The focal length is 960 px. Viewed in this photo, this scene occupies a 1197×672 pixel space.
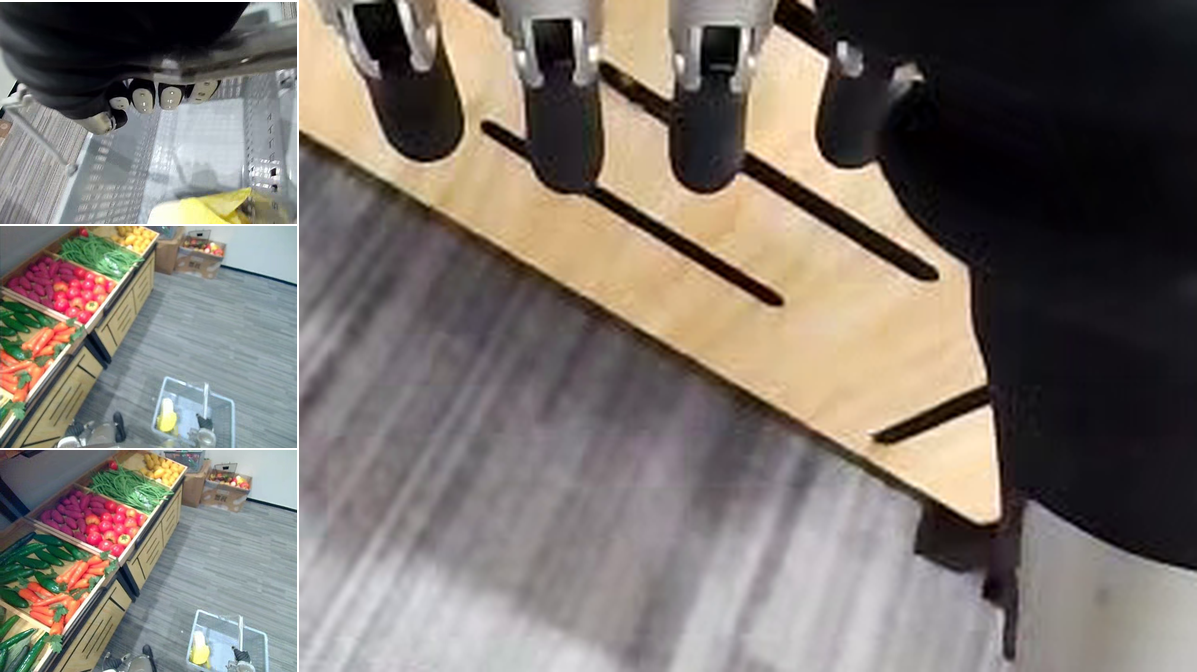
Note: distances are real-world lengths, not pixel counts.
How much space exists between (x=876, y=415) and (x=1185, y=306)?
19.06 inches

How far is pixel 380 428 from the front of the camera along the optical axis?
0.543 metres

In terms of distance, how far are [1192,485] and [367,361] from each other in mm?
551

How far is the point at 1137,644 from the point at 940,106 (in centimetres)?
4.3

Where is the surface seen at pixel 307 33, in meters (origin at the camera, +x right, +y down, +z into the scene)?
(-0.216, -0.147, 0.467)

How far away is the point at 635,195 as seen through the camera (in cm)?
46.3

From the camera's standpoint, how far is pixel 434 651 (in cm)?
51.0

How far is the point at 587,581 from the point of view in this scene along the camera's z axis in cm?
56.2

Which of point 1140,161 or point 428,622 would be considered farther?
point 428,622

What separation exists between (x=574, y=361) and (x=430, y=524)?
0.139 metres

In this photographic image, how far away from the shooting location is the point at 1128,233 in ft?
0.196

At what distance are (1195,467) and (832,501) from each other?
0.602 metres

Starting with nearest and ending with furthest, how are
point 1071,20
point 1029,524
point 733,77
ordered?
point 1071,20
point 1029,524
point 733,77

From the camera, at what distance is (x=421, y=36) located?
0.149 meters

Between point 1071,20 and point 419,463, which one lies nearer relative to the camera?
point 1071,20

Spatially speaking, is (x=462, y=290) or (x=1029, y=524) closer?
(x=1029, y=524)

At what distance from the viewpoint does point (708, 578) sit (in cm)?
59.9

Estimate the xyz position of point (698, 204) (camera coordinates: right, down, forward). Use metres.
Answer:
(-0.023, -0.060, 0.450)

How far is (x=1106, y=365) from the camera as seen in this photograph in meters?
0.066

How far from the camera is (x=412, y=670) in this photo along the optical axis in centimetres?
50.1

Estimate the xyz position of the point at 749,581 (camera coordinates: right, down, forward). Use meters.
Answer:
(0.001, 0.159, 0.611)

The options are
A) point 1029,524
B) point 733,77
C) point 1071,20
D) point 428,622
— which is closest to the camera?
point 1071,20

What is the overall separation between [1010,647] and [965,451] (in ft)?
1.469
